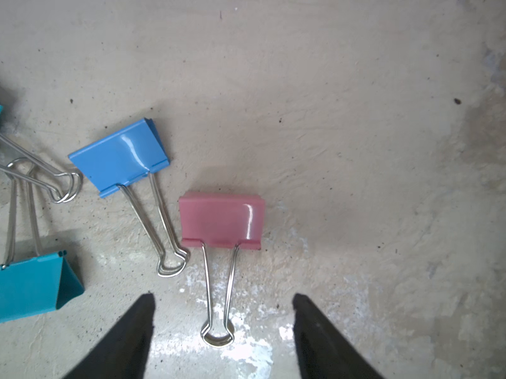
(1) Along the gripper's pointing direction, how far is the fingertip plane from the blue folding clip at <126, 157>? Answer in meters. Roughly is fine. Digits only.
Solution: 0.07
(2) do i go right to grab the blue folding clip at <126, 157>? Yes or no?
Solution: No
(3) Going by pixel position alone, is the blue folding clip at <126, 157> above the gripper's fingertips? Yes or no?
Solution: Yes
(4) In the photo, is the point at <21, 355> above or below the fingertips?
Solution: Below
